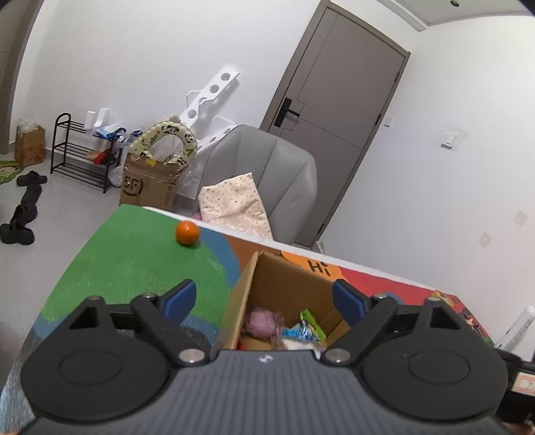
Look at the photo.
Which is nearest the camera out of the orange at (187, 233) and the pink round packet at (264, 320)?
the pink round packet
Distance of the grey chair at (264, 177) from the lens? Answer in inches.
roughly 41.1 in
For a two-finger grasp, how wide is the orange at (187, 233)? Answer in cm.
roughly 4.4 cm
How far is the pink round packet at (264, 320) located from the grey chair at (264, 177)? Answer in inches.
roughly 32.2 in
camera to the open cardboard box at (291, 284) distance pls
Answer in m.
roughly 0.298 m
